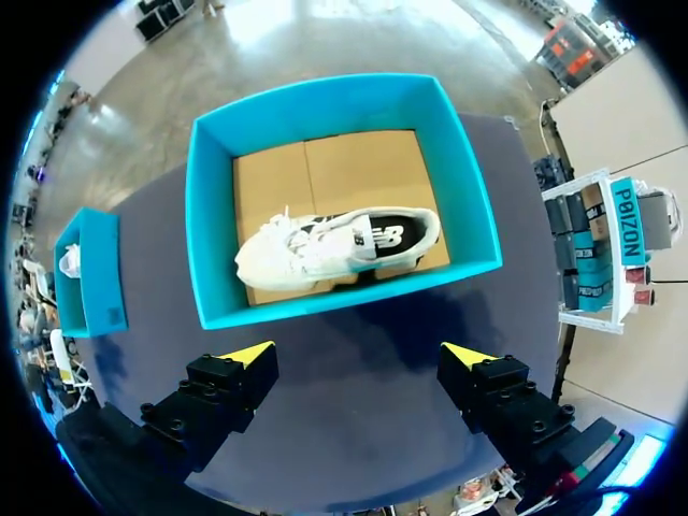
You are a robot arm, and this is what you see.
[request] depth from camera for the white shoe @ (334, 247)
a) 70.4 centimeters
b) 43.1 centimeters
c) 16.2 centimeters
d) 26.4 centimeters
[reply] d
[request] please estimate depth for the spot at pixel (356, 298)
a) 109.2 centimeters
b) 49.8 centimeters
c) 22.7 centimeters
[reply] c
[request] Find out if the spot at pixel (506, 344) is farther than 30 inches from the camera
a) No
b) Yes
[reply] a
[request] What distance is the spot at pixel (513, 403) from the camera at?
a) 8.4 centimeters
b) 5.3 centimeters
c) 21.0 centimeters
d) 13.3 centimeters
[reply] b
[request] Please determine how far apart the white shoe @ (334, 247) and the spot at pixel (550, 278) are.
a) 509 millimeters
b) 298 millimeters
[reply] a
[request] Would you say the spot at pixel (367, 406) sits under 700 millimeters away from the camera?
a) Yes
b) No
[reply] a
